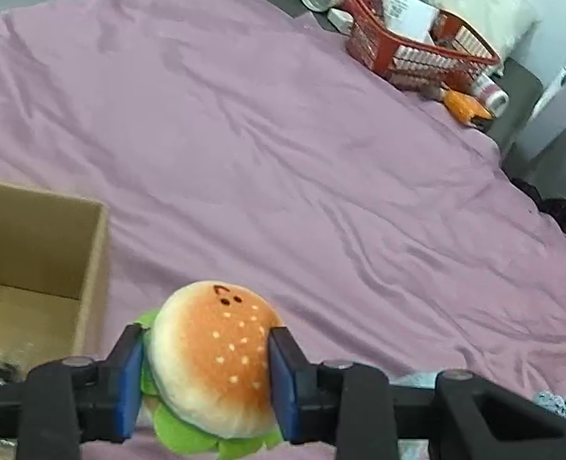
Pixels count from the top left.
Tell me which of the surface at (330, 204) and the surface at (233, 402) is more distant from the lens.
The surface at (330, 204).
What's the depth of the surface at (534, 234) in this frame?
55.2 cm.
Estimate the distance between the camera and the surface at (475, 94).
74.3 cm.
What's the camera depth reading for the surface at (281, 81)?
56.7 cm.
Does the camera see the surface at (286, 108) at a greater distance than the surface at (251, 268)? Return a boolean.
True
How far is the surface at (286, 108) located from the surface at (330, 204)?
12.4 cm.
How far apart, point to point, are the surface at (281, 81) and the surface at (475, 94)?
33.5 cm.
